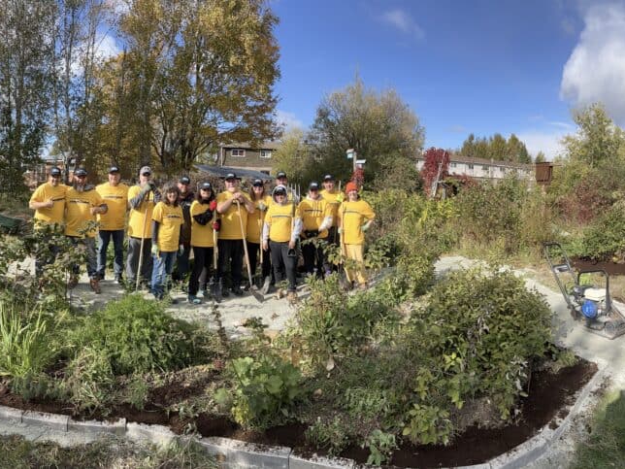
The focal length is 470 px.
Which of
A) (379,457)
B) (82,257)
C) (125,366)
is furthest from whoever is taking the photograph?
(82,257)

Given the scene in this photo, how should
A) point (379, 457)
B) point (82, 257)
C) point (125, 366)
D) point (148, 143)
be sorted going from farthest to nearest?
1. point (148, 143)
2. point (82, 257)
3. point (125, 366)
4. point (379, 457)

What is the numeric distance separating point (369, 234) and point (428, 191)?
42.2ft

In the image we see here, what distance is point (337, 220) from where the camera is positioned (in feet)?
24.7

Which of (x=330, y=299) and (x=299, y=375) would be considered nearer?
(x=299, y=375)

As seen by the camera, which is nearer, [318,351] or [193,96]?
[318,351]

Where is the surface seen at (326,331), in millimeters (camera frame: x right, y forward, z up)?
(109, 3922, -802)

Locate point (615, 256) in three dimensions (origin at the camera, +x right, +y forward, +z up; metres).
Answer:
(5.27, 8.57, -0.39)

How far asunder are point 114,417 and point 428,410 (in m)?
2.15

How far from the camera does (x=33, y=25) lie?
19.4 m

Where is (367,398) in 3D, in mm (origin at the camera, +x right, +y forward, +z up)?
(375, 3324, -1143)

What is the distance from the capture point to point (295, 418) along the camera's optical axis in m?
3.29

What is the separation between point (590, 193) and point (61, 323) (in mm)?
13869

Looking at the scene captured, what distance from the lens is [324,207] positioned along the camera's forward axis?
282 inches

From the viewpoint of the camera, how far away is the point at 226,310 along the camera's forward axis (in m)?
6.01

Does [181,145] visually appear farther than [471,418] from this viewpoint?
Yes

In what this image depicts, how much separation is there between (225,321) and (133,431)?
236cm

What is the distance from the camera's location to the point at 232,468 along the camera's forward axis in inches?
116

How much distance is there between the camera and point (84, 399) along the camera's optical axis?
3336mm

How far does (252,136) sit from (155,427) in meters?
24.8

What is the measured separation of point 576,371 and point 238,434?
3.15 m

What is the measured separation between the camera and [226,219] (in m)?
6.63

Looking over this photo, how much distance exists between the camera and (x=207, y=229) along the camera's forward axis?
6.32 meters
